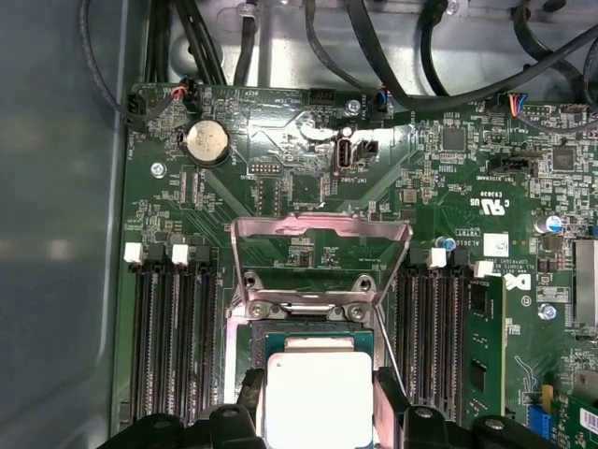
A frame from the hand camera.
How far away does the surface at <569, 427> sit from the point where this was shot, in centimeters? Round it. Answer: 16 cm
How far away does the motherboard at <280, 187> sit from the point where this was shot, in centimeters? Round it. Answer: 18 cm
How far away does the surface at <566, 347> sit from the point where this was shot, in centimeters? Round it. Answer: 18 cm
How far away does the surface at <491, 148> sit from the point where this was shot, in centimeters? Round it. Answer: 19 cm
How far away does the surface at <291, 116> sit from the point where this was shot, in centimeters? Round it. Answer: 18 cm
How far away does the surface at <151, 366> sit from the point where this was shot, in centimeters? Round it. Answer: 17 cm
